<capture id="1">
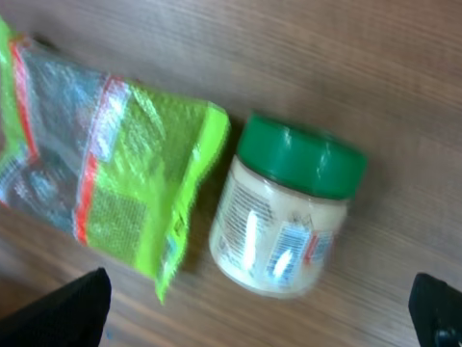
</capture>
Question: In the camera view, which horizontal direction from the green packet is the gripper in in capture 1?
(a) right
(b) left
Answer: (a) right

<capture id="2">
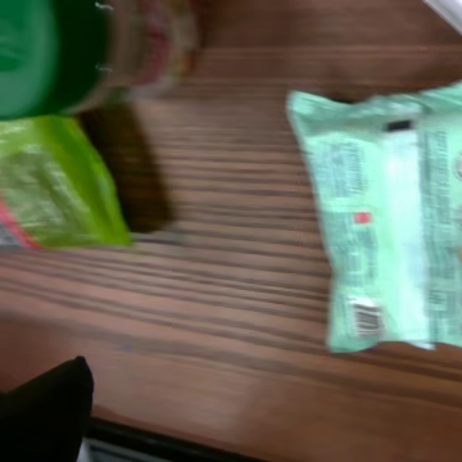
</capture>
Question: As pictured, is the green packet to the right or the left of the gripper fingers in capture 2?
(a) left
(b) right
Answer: (b) right

